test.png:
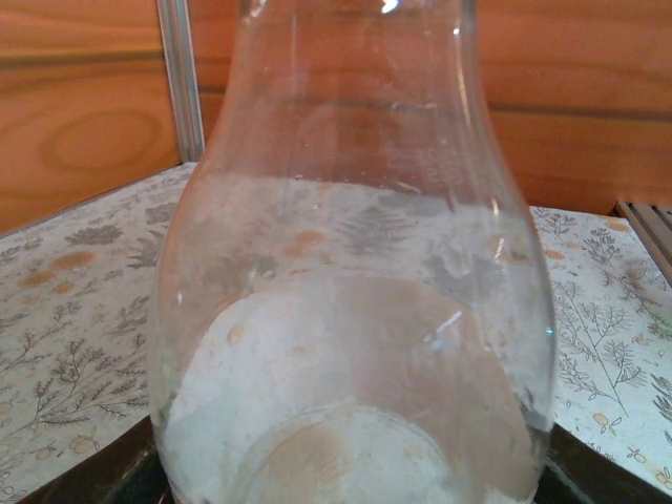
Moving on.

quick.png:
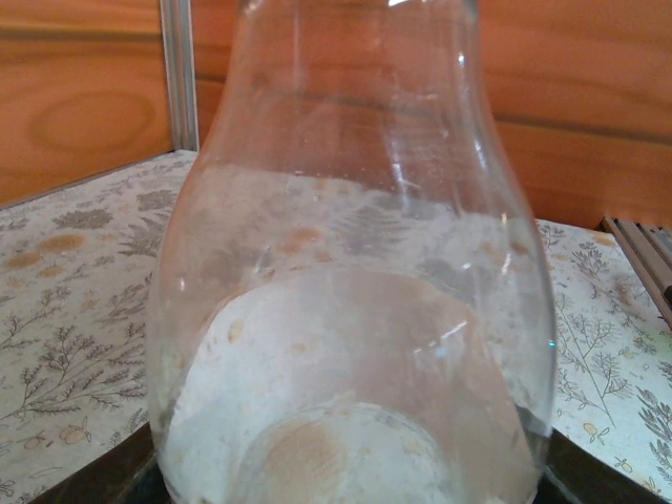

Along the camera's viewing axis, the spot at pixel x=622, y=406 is 11 in out.
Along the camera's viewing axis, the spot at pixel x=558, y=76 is 22 in out.
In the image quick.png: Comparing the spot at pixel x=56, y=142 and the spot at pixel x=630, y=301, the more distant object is the spot at pixel x=56, y=142.
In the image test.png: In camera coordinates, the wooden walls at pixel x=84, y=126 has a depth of 24 in.
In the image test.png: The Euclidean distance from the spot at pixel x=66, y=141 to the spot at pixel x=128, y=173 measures 5 in.
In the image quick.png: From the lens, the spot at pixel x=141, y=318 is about 13 in away.
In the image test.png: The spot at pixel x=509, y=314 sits 14 in from the camera.
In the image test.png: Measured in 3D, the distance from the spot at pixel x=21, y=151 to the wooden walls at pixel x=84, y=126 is 4 in.
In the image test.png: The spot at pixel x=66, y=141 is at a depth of 23 in.
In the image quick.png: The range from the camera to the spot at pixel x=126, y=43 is 25 in.
